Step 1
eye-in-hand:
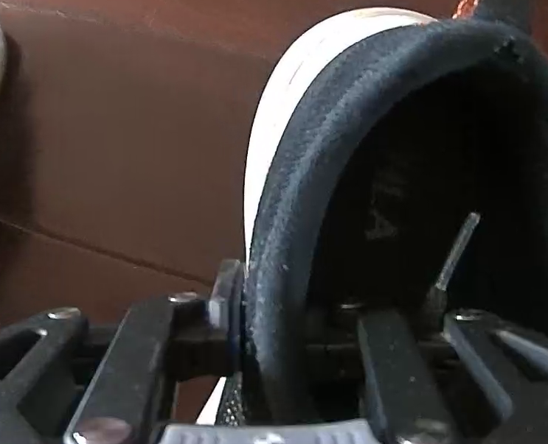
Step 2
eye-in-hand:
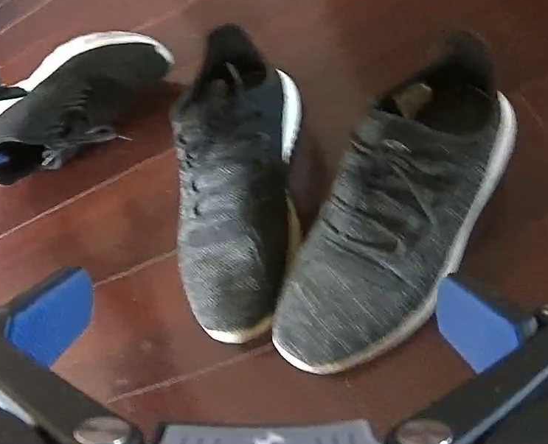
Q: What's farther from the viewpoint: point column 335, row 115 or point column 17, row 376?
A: Looks like point column 335, row 115.
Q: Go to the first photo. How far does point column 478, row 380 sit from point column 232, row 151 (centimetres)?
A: I get 20.0 cm.
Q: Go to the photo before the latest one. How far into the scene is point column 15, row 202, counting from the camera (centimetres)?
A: Close to 25.7 cm.
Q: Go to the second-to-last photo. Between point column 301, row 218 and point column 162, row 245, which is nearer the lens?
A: I'd say point column 301, row 218.
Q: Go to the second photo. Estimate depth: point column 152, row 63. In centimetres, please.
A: Around 56.7 cm.
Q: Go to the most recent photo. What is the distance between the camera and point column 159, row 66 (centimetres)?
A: Depth: 57.3 cm.
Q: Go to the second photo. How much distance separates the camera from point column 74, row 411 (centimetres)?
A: It's roughly 6.5 cm from the lens.
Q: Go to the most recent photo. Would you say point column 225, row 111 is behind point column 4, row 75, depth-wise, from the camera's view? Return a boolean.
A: False
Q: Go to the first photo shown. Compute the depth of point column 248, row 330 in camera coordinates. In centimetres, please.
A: I'd estimate 10.0 cm.
